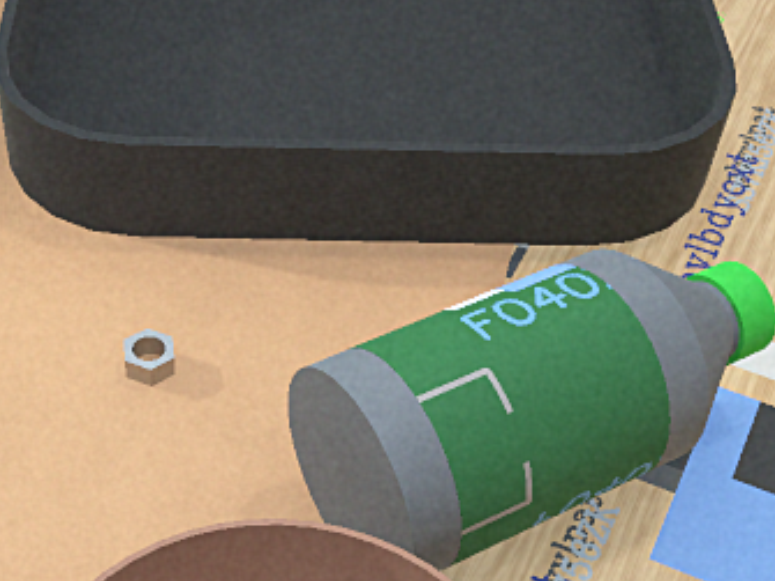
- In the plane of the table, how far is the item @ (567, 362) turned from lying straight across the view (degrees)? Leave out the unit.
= 32
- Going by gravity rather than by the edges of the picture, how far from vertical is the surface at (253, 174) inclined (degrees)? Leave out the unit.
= 0
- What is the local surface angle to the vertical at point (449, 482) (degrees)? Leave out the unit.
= 38
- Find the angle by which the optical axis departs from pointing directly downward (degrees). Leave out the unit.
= 45
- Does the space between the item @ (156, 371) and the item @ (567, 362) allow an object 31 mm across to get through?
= yep
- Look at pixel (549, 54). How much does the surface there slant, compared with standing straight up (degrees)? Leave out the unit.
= 90
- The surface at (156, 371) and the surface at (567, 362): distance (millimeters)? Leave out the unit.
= 138
